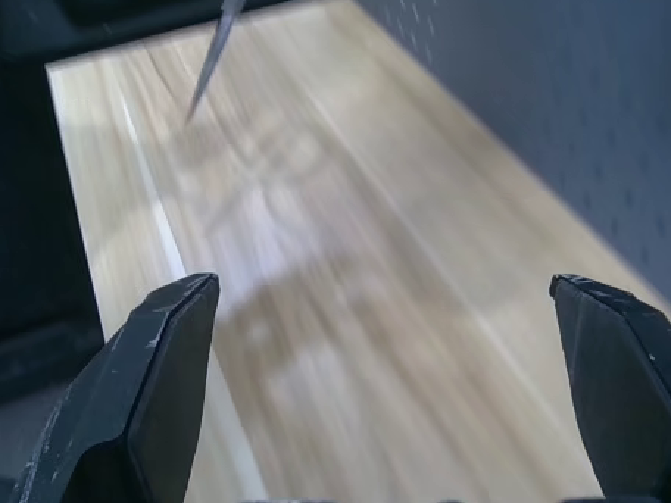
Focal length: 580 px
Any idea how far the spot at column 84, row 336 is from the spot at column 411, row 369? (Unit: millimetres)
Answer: About 792 millimetres, straight-line.
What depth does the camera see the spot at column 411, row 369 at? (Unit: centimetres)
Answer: I'd estimate 29.5 centimetres.
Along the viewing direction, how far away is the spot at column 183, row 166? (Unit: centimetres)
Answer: Around 41.8 centimetres.
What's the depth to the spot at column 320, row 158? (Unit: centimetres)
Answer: It's 41.7 centimetres away.
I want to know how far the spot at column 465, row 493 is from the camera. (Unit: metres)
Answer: Roughly 0.251 metres.
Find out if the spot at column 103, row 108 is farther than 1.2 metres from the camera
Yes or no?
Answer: No.
